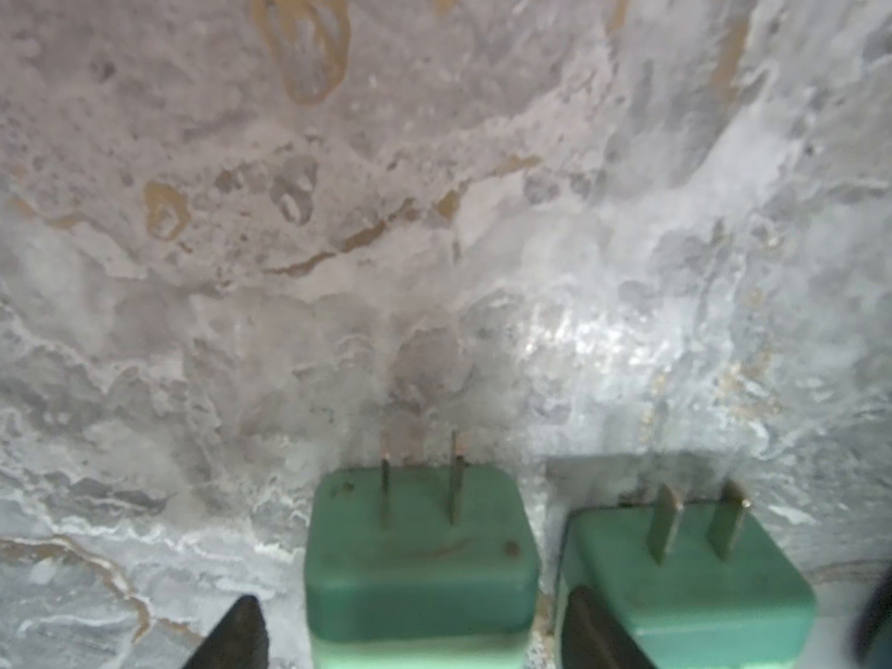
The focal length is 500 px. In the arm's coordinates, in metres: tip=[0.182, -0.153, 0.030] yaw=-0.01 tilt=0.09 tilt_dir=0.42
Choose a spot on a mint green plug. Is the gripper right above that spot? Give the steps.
Mint green plug: pixel (719, 607)
Spot straight below the gripper: (416, 606)
Gap right in the picture: about 0.054 m
Gap up in the picture: about 0.005 m
Picture right, in the arm's axes = (cos(yaw), sin(yaw)) = (cos(-0.01), sin(-0.01)) = (1.000, -0.010)
Picture up, in the arm's axes = (-sin(yaw), cos(yaw)) = (0.010, 1.000)
Move = gap right * picture right + gap up * picture up = 0.054 * (1.000, -0.010) + 0.005 * (0.010, 1.000) = (0.054, 0.004) m
Target = tip + move = (0.182, -0.153) + (0.054, 0.004) = (0.236, -0.149) m
Length of the move = sqrt(0.054^2 + 0.004^2) = 0.054 m
Lined up (within 0.02 m)? 0.054 >= 0.02, so no
